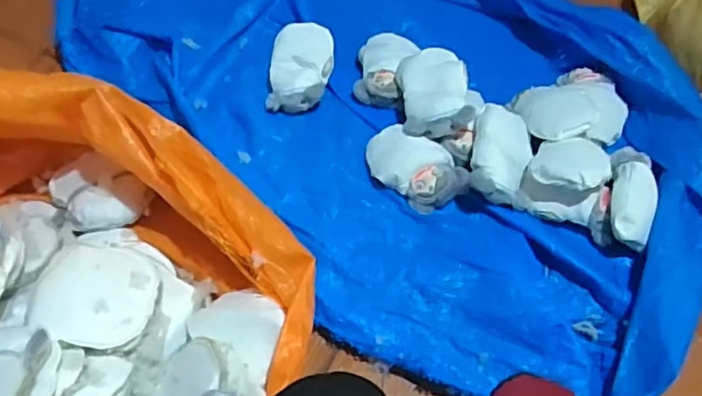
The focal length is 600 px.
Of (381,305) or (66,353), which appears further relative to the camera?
(381,305)

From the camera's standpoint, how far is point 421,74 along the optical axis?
1036mm

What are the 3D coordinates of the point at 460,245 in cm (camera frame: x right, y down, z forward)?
(17.6, 7.7, 95.7)

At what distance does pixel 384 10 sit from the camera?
4.020 ft

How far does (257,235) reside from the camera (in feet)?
2.662

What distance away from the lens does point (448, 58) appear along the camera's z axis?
1.071 meters

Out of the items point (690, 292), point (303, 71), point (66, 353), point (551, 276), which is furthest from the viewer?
point (303, 71)

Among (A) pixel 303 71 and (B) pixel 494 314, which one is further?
(A) pixel 303 71

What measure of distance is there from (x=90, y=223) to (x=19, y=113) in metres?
0.188

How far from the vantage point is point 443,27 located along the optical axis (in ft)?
3.995

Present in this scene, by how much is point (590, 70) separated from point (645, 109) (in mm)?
129

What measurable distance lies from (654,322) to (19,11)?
51.13 inches

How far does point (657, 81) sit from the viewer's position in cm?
103.4

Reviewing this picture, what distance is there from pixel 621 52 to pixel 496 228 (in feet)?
1.368

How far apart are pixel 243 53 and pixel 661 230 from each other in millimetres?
806

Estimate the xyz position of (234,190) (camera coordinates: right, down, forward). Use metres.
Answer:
(-0.165, -0.011, 0.854)

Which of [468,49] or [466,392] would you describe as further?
[468,49]

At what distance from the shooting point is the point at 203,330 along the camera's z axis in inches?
33.04

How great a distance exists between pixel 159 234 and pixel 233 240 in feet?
0.634

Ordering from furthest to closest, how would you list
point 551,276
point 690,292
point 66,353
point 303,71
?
point 303,71 → point 551,276 → point 690,292 → point 66,353

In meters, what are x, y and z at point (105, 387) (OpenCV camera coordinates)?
(-0.306, 0.237, 0.752)

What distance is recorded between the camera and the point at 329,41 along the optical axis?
44.40 inches

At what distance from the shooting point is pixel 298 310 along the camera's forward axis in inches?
30.19
